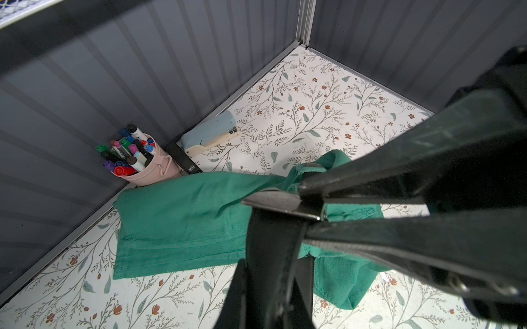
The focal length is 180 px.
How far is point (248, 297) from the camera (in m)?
0.07
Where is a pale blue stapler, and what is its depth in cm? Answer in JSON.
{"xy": [210, 133], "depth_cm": 46.0}
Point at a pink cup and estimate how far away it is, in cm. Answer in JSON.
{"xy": [148, 167], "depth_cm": 35.7}
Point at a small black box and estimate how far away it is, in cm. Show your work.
Position in the image: (185, 159)
Edge pixels: (168, 144), (195, 173)
Size in pixels = √((195 − 168)² + (173 − 144)²) = 40 px
True size ≈ 9.7 cm
Distance = focal length × true size / size in pixels = 180 × 9.7 / 40 = 43.6 cm
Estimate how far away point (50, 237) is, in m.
0.41
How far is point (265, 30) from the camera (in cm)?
55.9
